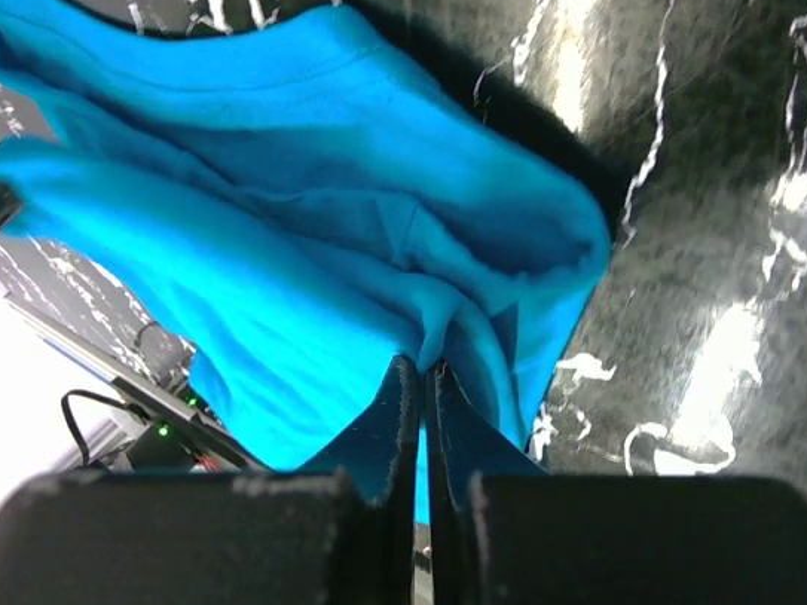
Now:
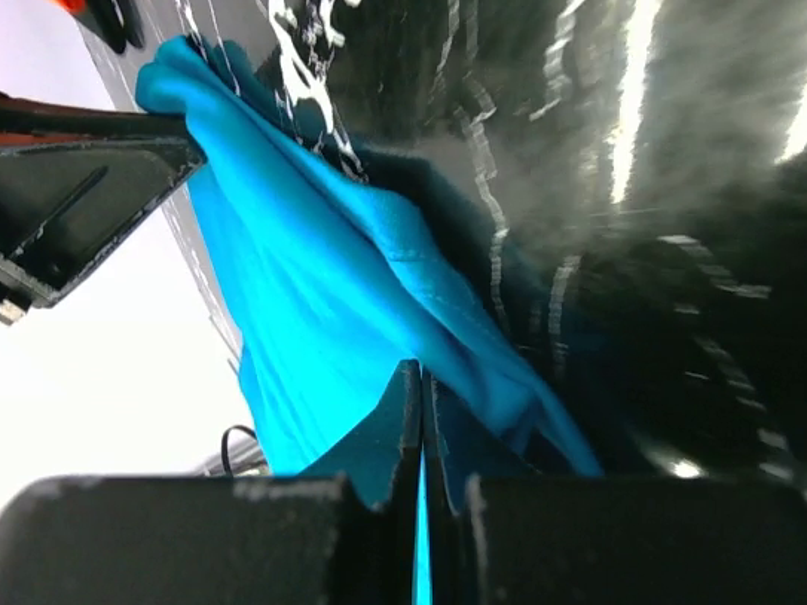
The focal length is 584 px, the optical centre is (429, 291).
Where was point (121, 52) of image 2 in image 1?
out of view
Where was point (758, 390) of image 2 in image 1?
moved
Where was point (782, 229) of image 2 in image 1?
moved
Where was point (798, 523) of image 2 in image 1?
on the gripper
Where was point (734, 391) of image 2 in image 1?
moved
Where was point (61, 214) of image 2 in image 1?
out of view
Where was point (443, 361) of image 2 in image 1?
moved
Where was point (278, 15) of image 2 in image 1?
out of view
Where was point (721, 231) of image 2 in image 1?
moved
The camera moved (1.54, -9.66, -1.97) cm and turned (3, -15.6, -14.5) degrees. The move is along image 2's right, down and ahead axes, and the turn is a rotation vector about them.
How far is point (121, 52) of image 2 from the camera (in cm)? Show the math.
In image 1: out of view, so can't triangulate
Depth ≈ 35.1 cm
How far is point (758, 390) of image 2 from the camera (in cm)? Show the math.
In image 1: it moved, so can't triangulate
Depth ≈ 7.8 cm
